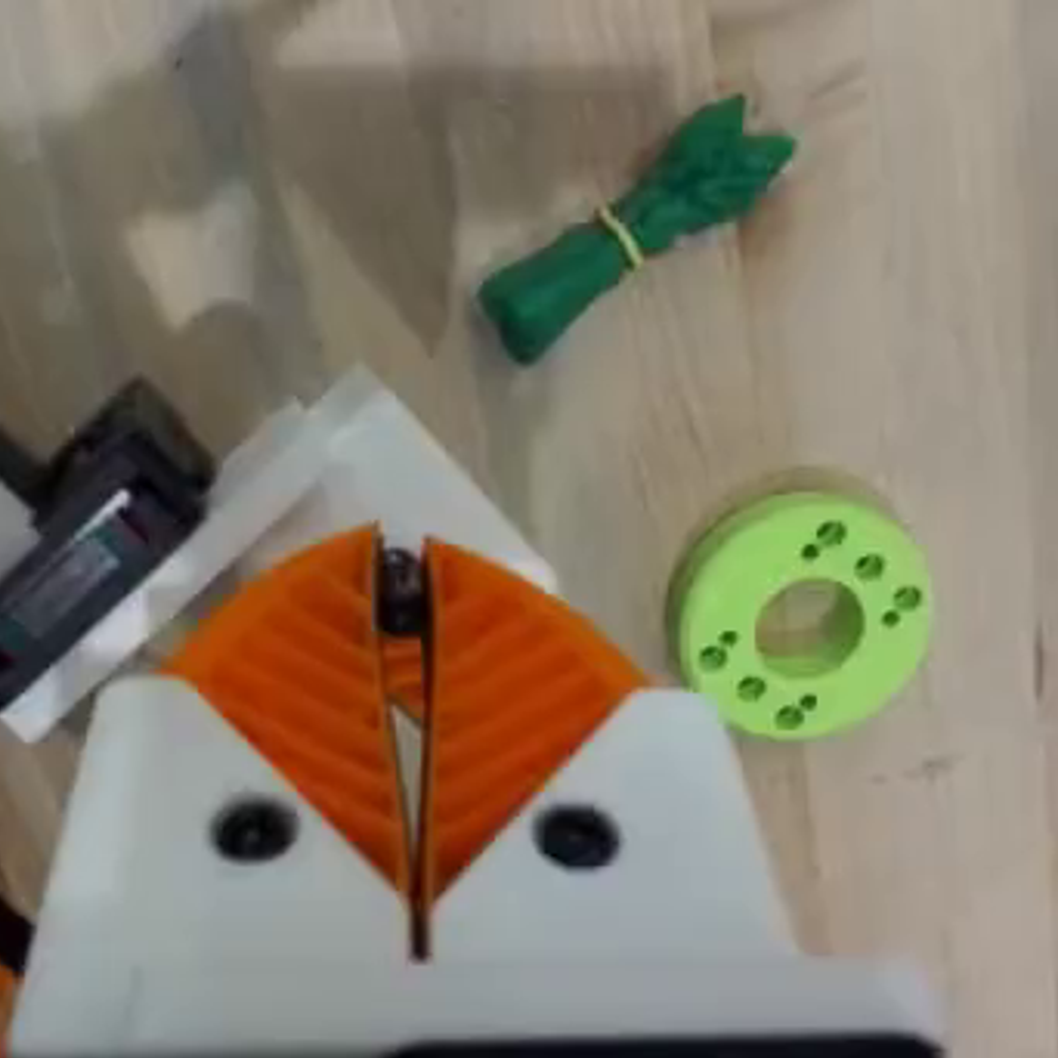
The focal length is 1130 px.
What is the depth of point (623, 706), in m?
0.13
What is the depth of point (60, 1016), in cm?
9.9
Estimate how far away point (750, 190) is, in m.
0.33
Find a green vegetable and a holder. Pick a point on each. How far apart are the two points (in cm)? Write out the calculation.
Green vegetable: at (635, 211), depth ≈ 34.2 cm
Holder: at (47, 620), depth ≈ 18.8 cm
Gap across the image ≈ 17.3 cm
Depth gap = 34.2 - 18.8 = 15.4 cm
Distance = √(gap across the image² + depth gap²) = √(17.3² + 15.4²) = 23.2 cm
